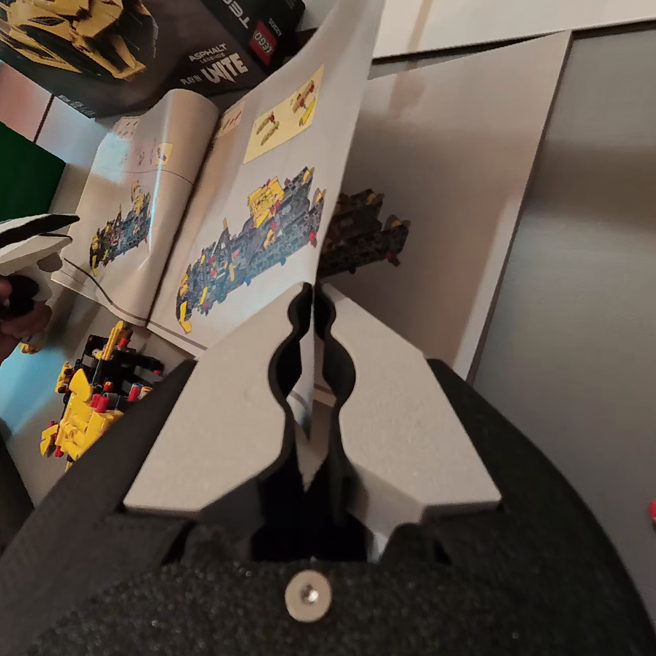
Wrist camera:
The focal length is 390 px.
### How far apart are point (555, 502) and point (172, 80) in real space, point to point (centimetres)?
41.8 centimetres

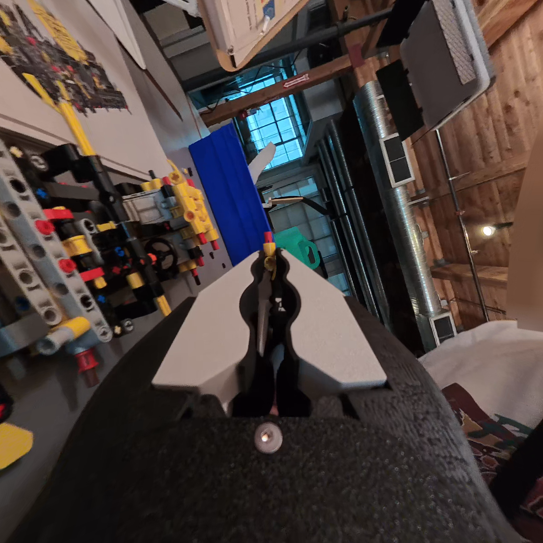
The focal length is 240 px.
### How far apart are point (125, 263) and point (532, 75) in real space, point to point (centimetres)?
358.9 centimetres

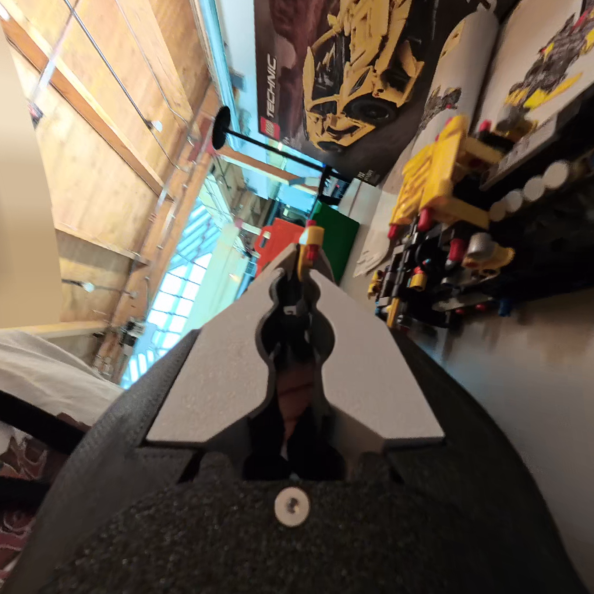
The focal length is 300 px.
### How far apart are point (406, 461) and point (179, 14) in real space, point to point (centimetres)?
586.3 centimetres

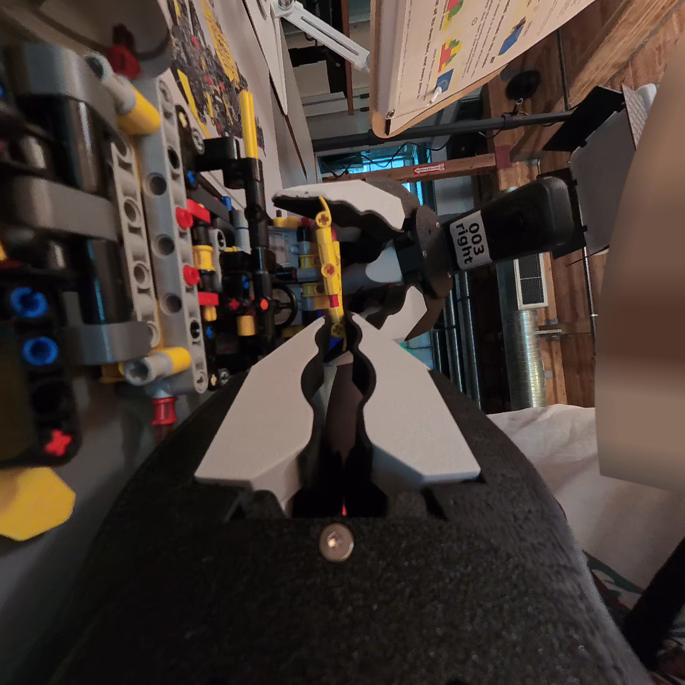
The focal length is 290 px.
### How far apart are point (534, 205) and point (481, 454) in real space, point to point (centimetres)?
18.0 centimetres

